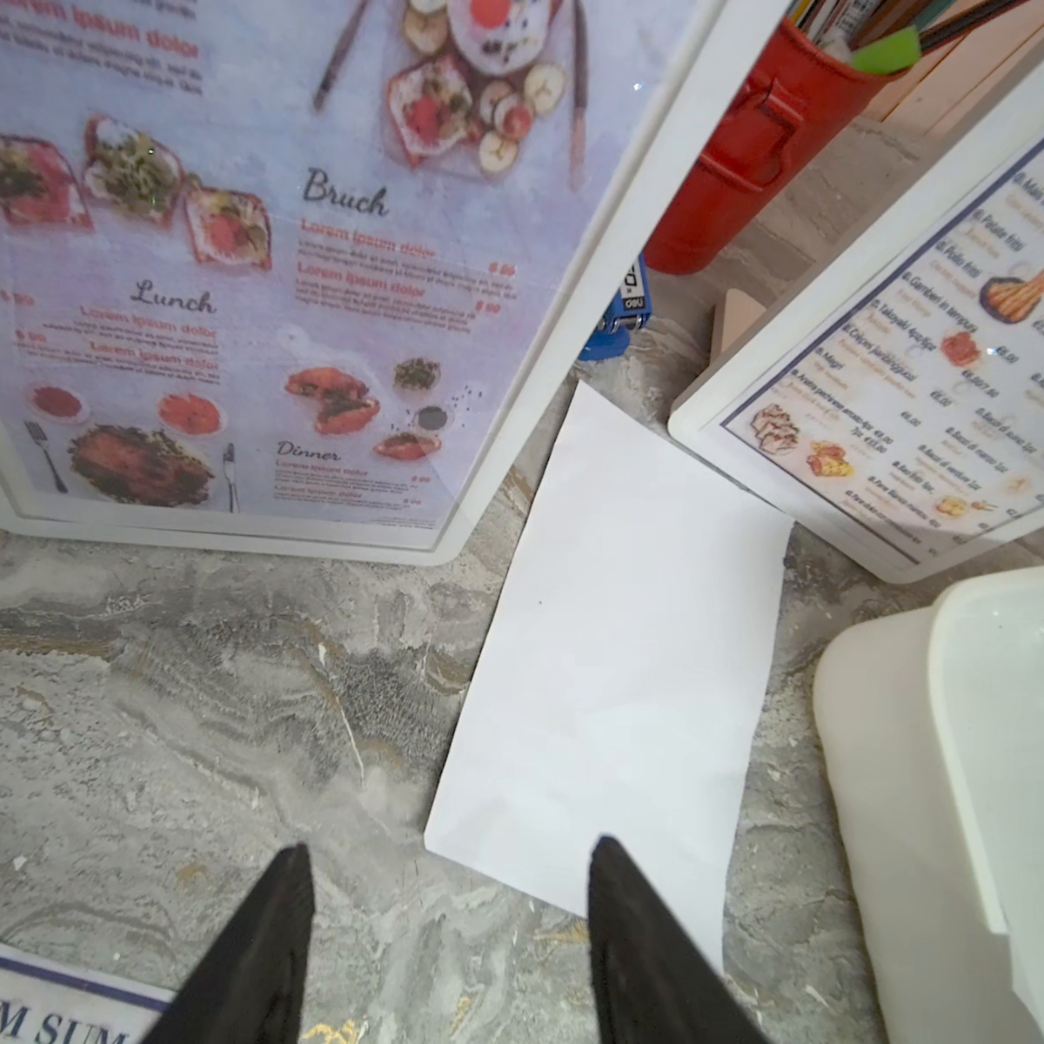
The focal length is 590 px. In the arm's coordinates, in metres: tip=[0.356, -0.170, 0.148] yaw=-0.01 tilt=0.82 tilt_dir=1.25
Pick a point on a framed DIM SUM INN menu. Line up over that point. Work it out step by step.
Framed DIM SUM INN menu: at (988, 375)
Spot straight below the gripper: (339, 788)
Error right in the picture ≈ 0.240 m
Error up in the picture ≈ 0.145 m
Picture right, in the arm's axes = (cos(yaw), sin(yaw)) = (cos(-0.01), sin(-0.01)) = (1.000, -0.010)
Picture up, in the arm's axes = (-sin(yaw), cos(yaw)) = (0.010, 1.000)
Move = error right × picture right + error up × picture up = 0.240 × (1.000, -0.010) + 0.145 × (0.010, 1.000) = (0.241, 0.143) m
New position = tip + move = (0.356, -0.170) + (0.241, 0.143) = (0.597, -0.027) m
Distance to move = √(0.241² + 0.143²) = 0.280 m
Lined up before the move (within 0.02 m)? 0.280 ≥ 0.02, so no
